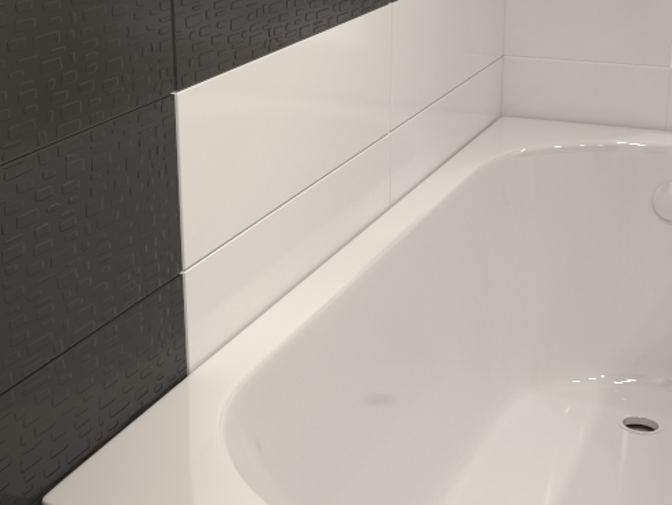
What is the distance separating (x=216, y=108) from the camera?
1.87 m

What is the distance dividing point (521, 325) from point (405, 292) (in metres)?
0.76

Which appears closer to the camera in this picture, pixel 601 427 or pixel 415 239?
pixel 415 239

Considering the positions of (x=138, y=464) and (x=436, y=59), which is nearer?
(x=138, y=464)

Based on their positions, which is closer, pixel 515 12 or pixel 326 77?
pixel 326 77

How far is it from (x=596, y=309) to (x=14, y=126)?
2.17m

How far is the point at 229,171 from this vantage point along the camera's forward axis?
6.36 feet

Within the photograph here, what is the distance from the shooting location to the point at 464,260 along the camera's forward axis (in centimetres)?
288

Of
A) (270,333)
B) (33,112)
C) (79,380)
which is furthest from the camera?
(270,333)

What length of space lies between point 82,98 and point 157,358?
17.8 inches

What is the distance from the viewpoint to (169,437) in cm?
171

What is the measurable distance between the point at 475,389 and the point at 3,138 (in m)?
1.80

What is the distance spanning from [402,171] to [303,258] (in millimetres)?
538

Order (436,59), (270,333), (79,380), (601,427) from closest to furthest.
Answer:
(79,380)
(270,333)
(436,59)
(601,427)

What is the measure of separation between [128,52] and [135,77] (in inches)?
1.6

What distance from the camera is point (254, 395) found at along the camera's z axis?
6.28ft

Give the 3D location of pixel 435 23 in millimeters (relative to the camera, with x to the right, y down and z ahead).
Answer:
(231, -531, 2798)

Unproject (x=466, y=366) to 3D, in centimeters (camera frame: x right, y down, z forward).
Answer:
(31, 27, 292)

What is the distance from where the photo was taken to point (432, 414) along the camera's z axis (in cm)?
270

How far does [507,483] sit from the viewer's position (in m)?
2.81

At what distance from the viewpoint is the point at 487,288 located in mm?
3044

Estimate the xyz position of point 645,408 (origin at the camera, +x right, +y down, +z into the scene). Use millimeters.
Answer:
(790, 397, 3164)

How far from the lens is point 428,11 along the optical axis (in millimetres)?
2741
